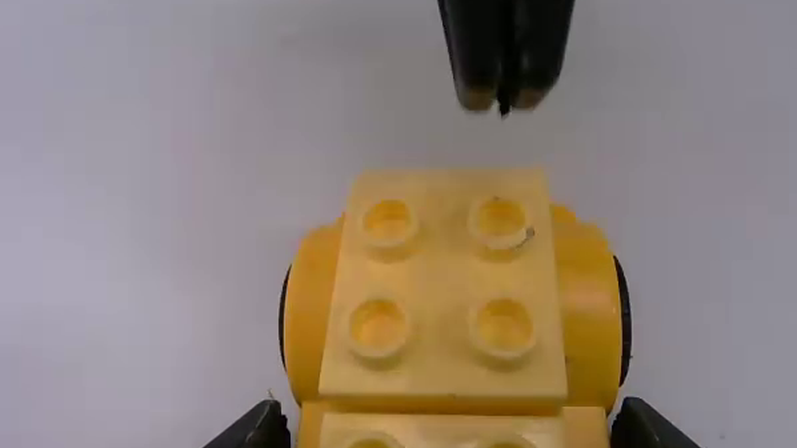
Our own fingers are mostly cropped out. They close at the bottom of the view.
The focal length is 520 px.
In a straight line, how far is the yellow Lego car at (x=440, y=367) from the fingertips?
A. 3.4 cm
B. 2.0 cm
A
